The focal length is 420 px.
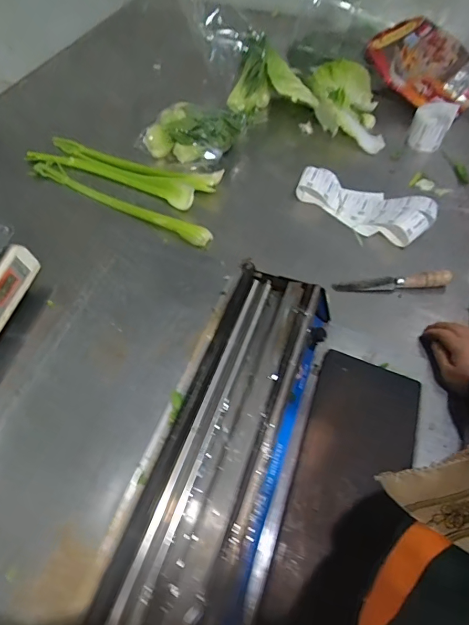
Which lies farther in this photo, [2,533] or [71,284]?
[71,284]

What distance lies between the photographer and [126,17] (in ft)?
3.57

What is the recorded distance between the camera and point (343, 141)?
102.2cm

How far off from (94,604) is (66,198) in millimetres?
773

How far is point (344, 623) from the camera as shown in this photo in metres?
0.35

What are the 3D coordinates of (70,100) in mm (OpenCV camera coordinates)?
(-474, -606, 1241)

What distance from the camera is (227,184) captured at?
3.111 ft

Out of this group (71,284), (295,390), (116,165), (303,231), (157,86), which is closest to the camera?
(295,390)

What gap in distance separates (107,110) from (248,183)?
59.2 centimetres

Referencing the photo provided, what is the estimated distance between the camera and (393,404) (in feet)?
1.63

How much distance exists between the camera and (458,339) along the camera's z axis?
0.62 m

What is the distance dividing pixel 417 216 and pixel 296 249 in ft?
0.76

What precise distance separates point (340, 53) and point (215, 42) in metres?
0.39

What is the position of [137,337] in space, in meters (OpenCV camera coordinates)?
(-0.109, 0.029, 0.466)

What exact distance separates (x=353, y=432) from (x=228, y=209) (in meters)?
0.55

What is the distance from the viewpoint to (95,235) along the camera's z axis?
818 mm

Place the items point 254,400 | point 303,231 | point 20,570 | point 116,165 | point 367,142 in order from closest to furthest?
point 20,570, point 254,400, point 303,231, point 116,165, point 367,142

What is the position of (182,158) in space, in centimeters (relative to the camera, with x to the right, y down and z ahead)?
(-11.5, -33.6, 94.2)

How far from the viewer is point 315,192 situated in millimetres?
874

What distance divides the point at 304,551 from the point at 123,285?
1.158ft

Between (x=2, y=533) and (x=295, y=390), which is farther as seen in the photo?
(x=295, y=390)

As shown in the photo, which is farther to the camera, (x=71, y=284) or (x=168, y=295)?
(x=71, y=284)

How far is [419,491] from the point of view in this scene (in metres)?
0.20
